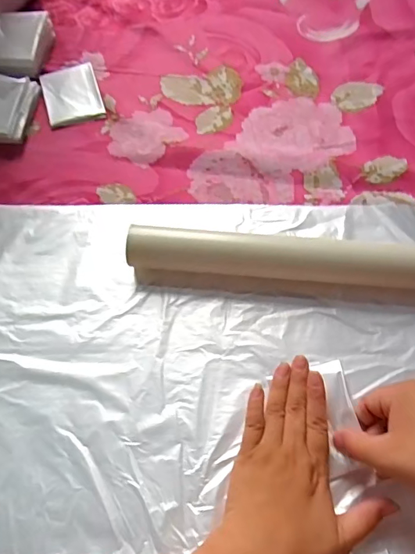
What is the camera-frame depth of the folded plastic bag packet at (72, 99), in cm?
52.4
